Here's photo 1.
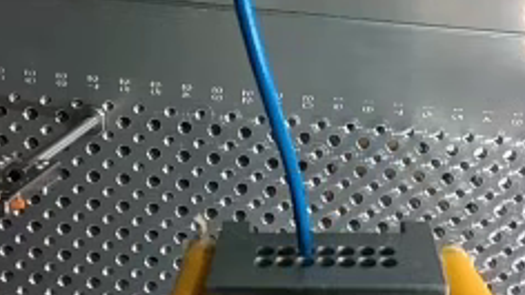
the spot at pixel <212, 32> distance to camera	43.3 centimeters.
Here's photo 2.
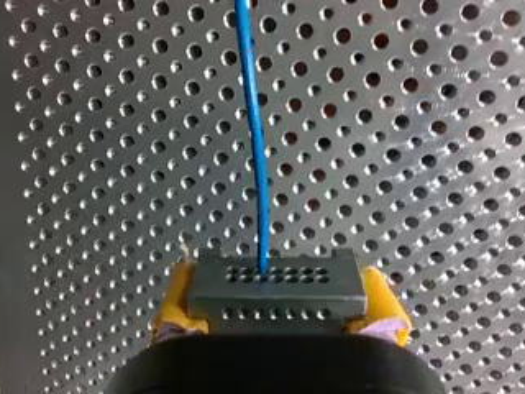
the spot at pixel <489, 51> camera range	25.4 centimeters.
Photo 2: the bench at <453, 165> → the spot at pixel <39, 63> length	25.0 centimeters.
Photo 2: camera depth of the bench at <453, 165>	28.0 centimeters.
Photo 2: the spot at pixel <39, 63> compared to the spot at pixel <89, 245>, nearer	The spot at pixel <39, 63>.
